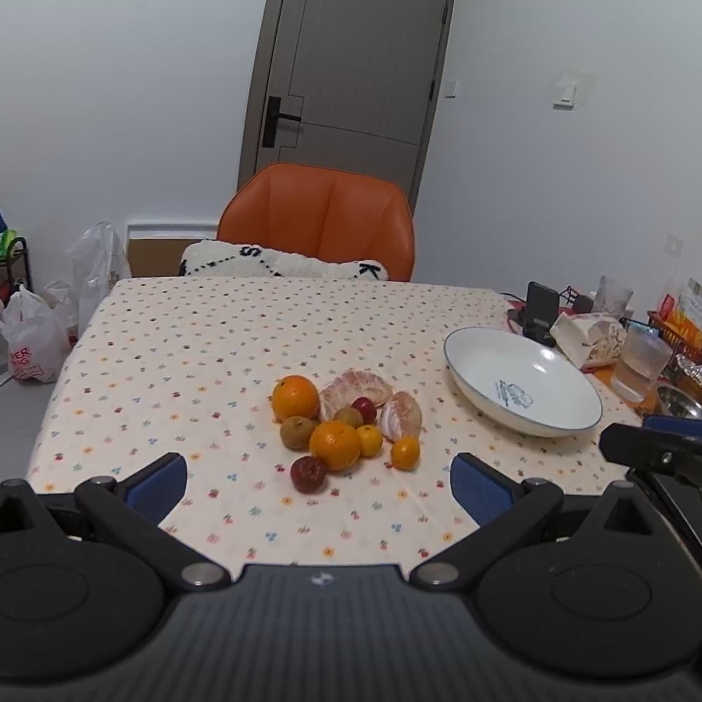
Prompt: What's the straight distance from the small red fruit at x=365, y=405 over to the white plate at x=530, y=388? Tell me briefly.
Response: Close to 24.5 centimetres.

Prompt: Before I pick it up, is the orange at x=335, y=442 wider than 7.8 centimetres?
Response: nope

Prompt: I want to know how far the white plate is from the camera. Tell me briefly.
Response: About 45.8 centimetres.

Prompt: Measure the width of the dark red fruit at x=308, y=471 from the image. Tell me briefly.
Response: Probably around 2.7 centimetres.

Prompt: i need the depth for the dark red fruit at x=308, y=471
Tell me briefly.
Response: That's 28.2 centimetres.

